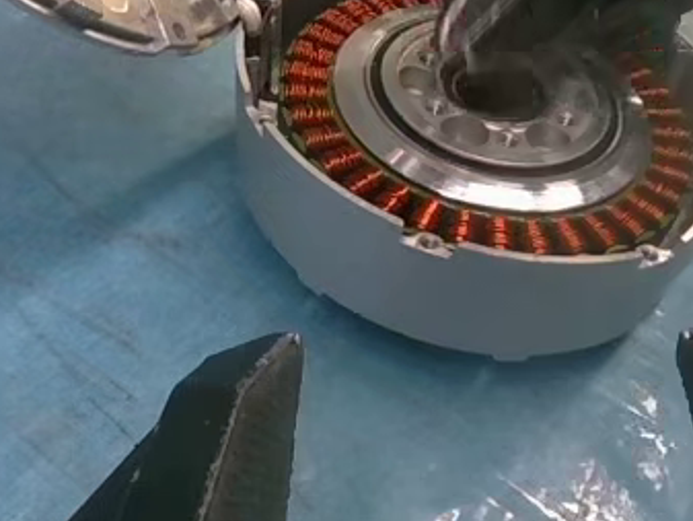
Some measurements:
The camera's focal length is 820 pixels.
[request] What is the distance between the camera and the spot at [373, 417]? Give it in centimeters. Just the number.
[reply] 12.9
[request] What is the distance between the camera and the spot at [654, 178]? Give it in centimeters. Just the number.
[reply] 13.7
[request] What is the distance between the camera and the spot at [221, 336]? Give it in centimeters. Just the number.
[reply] 13.7
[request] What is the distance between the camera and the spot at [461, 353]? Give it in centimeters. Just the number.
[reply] 14.0
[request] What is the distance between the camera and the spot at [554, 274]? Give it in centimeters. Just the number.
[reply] 11.7
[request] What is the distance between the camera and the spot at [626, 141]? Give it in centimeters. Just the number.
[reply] 14.2
